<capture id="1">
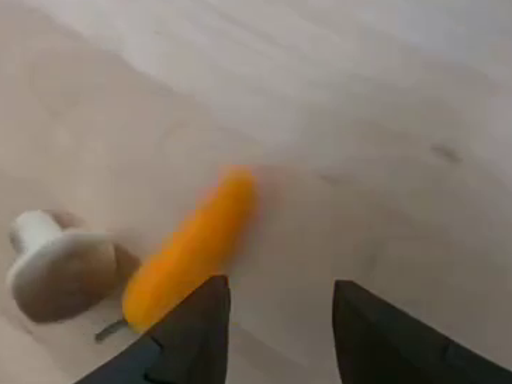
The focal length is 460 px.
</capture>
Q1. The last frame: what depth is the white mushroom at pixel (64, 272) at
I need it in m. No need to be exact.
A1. 0.11

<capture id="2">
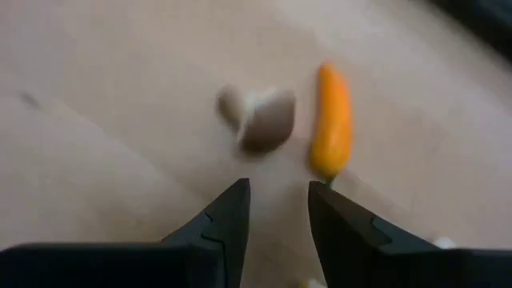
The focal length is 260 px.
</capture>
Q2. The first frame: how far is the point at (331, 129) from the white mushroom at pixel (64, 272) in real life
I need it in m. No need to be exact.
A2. 0.08

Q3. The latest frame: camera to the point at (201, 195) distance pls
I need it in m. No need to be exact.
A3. 0.10

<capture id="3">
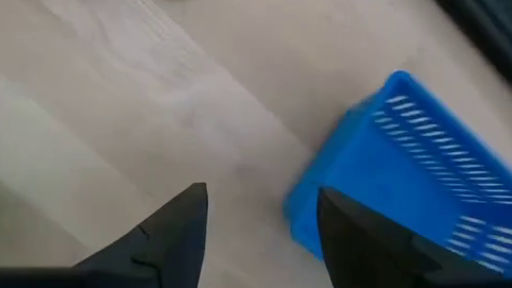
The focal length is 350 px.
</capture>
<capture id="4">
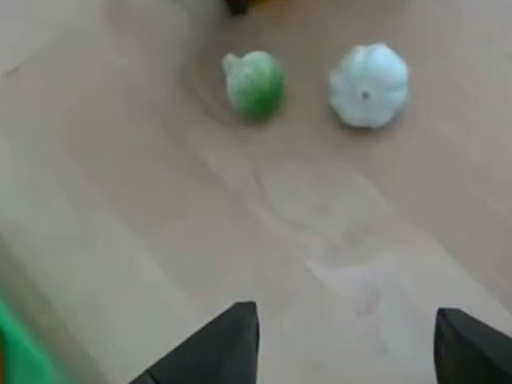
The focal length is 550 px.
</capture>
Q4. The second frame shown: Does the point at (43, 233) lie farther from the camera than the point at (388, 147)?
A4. no

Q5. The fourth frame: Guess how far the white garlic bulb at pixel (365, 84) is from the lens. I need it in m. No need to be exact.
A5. 0.24

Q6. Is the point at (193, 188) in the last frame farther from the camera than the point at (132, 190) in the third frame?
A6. yes

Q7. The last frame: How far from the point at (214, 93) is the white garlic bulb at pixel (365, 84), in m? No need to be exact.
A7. 0.08

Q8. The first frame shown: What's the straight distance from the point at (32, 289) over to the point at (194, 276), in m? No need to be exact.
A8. 0.04

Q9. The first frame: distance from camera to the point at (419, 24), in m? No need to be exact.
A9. 0.10

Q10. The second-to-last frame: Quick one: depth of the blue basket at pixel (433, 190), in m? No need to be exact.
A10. 0.27

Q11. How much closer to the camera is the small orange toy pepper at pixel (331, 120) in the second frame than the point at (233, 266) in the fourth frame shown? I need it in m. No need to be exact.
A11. 0.13

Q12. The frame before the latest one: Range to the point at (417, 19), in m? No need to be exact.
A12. 0.27

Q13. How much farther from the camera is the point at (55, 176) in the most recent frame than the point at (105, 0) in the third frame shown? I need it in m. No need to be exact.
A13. 0.07

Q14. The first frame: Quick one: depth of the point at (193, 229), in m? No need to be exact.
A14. 0.11

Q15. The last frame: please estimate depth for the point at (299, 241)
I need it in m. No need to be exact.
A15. 0.24

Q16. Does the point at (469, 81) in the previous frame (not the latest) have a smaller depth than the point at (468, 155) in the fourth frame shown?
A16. no

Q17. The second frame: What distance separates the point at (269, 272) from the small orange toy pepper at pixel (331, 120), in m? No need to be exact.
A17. 0.07

